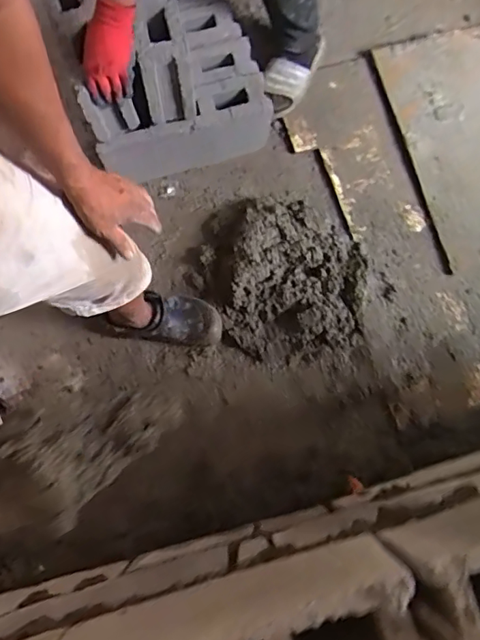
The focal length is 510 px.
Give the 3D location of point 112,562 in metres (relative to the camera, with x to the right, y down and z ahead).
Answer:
(-0.266, 0.507, 1.068)

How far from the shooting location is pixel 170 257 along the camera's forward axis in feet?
4.085

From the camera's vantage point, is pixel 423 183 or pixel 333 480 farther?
pixel 423 183

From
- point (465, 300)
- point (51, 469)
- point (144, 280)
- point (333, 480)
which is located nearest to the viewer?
point (51, 469)

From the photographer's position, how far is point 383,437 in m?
1.139

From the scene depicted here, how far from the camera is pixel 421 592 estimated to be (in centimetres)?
51.1

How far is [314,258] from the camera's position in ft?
3.938

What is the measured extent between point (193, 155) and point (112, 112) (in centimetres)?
22.2

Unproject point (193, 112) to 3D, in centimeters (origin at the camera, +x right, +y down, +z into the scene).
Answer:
(-9.9, -44.4, 109.5)

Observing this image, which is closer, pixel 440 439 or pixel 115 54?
pixel 115 54

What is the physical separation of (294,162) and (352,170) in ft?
0.500

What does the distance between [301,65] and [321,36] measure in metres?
0.121

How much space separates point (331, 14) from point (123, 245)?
1112 mm

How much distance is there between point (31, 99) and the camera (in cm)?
51.1

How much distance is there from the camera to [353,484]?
105.8 cm

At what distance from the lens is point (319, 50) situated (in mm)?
1350

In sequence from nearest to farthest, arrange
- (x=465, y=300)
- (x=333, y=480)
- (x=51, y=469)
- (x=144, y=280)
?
1. (x=51, y=469)
2. (x=144, y=280)
3. (x=333, y=480)
4. (x=465, y=300)

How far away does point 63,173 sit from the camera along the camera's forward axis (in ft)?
1.983

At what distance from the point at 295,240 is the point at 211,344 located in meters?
0.312

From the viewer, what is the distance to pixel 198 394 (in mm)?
1163

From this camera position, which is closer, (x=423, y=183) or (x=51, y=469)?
(x=51, y=469)

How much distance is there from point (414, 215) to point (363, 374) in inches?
16.83

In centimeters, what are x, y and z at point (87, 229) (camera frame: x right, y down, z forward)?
(-20.2, -11.9, 67.5)
